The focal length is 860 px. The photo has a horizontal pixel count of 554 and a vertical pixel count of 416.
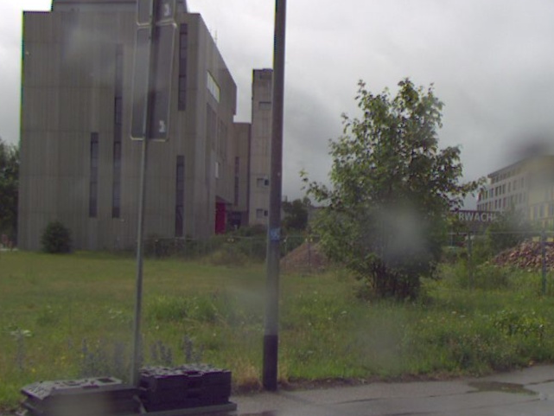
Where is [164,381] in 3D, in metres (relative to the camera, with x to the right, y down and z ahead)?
(-0.94, 1.40, 7.11)

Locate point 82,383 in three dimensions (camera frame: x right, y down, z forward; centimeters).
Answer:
(-155, 135, 680)

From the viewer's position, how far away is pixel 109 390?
269 inches

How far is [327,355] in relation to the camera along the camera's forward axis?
10359 mm

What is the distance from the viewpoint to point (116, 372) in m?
7.52

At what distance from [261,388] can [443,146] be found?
12842 mm

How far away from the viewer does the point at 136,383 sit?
7150 mm

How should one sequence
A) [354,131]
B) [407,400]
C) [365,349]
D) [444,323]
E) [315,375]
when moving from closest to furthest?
1. [407,400]
2. [315,375]
3. [365,349]
4. [444,323]
5. [354,131]

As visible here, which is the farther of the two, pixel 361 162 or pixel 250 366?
pixel 361 162

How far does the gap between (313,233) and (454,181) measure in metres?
3.57

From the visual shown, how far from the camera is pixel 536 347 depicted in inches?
470

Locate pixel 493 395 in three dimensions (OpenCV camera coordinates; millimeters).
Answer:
(2323, 1942, 9117)

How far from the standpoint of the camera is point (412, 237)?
19.5 metres

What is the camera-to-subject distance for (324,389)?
874cm

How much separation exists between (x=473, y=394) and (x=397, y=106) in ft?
39.3

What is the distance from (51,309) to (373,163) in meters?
8.75

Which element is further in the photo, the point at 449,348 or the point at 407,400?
the point at 449,348

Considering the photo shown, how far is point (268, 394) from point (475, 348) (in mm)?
4151

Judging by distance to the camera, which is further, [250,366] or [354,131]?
[354,131]

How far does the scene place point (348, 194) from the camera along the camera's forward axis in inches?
817

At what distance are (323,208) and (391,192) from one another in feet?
5.47

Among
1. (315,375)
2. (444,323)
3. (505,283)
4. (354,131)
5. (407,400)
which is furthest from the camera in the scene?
(505,283)

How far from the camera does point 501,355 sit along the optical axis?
11.2 meters
